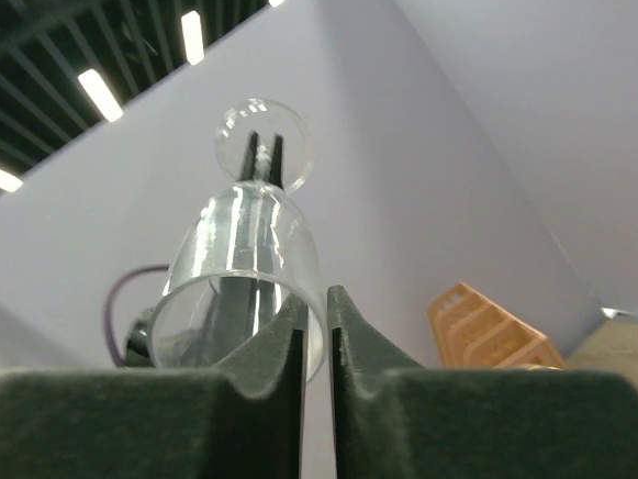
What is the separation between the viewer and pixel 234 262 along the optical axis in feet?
0.461

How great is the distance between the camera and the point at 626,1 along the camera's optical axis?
52.8 cm

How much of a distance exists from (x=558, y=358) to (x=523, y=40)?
49.8cm

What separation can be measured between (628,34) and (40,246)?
95.4cm

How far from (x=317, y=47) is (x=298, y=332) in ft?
2.754

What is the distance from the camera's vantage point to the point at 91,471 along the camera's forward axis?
0.099ft

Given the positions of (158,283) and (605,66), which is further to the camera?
(158,283)

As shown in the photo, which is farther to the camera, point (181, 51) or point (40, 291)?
point (181, 51)

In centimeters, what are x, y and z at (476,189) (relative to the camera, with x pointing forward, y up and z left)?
(89.1, 10.3, -32.5)

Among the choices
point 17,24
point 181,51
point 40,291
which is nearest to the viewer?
point 40,291

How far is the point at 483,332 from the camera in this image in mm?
635

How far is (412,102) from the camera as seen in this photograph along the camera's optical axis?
34.41 inches

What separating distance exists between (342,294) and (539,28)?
692 millimetres

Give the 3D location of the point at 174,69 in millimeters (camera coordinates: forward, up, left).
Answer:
(2944, 1155, 988)

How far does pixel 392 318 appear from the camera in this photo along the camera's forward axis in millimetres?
850

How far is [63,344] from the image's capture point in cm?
75.6

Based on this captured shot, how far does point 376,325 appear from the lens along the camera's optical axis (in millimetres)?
844

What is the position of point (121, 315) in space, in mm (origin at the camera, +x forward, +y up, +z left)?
(779, -139, 359)

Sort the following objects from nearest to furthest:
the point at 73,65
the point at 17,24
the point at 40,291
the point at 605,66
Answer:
the point at 605,66, the point at 40,291, the point at 17,24, the point at 73,65

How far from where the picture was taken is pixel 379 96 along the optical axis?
33.99 inches

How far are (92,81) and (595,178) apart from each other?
272.7 centimetres

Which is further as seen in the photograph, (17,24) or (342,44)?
(17,24)

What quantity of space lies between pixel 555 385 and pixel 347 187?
0.823 m
